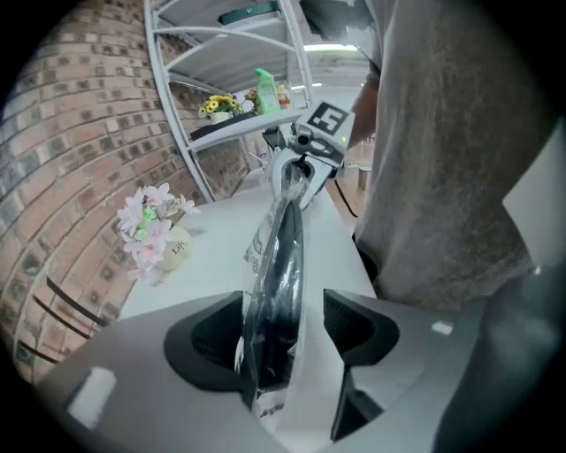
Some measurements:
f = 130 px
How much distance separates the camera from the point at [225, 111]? 0.515 m.
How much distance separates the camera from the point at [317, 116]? 0.174 m.
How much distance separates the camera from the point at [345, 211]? 1.488 m.
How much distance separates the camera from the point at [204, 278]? 0.247 m.
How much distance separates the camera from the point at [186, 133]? 0.535 m.
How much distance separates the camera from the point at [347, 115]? 0.161 m.
